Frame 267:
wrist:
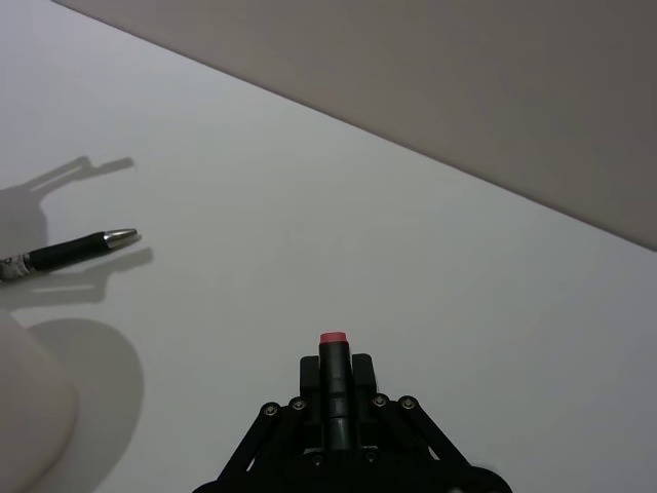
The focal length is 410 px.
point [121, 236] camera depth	23.0 centimeters.
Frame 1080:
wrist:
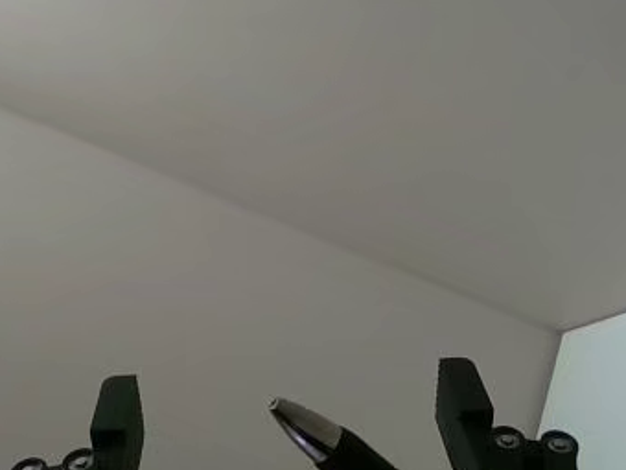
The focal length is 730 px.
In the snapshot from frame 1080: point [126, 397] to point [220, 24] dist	41.4 centimeters.
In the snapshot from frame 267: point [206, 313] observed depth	21.2 centimeters.
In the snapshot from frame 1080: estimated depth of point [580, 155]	50.8 centimeters.
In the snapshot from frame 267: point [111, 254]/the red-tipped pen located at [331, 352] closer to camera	The red-tipped pen located at [331, 352].
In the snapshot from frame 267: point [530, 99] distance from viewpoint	21.1 centimeters.
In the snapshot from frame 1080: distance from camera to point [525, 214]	63.1 centimeters.
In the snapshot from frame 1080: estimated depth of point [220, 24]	52.6 centimeters.
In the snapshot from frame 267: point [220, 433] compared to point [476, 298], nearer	Point [220, 433].
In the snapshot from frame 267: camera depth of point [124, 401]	18.9 centimeters.
